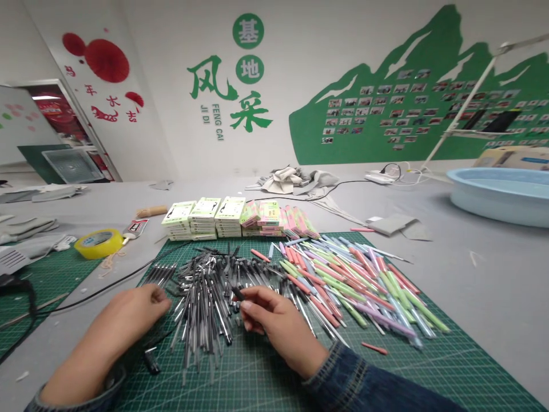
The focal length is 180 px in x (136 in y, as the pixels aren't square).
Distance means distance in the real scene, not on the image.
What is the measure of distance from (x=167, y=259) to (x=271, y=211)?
14.00 inches

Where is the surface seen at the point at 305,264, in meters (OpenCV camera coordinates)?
(0.072, 0.189, 0.452)

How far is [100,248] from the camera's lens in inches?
17.98

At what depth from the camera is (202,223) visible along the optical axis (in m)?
0.503

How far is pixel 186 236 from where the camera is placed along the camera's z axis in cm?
52.6

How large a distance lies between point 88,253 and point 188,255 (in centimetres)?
30.3

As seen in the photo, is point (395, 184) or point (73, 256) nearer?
point (73, 256)

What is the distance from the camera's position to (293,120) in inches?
110.29

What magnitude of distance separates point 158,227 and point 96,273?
0.250 m

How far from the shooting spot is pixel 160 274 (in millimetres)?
399

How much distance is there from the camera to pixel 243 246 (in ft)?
1.699

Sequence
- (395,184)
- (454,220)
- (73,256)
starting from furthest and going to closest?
(395,184) → (454,220) → (73,256)

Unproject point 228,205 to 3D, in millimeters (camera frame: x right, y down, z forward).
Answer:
(-155, -2, 574)

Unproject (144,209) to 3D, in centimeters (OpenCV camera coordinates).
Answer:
(-55.3, 2.0, 67.5)

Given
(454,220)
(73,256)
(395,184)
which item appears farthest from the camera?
(395,184)

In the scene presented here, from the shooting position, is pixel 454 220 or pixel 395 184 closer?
pixel 454 220

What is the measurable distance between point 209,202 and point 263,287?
1.351ft

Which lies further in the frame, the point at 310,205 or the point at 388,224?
the point at 310,205

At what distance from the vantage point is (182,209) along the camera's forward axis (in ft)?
1.804

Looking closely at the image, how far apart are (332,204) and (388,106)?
308.5 cm

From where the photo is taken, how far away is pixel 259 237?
569 millimetres

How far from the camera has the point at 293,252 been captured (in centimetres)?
49.0

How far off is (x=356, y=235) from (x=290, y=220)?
211 millimetres
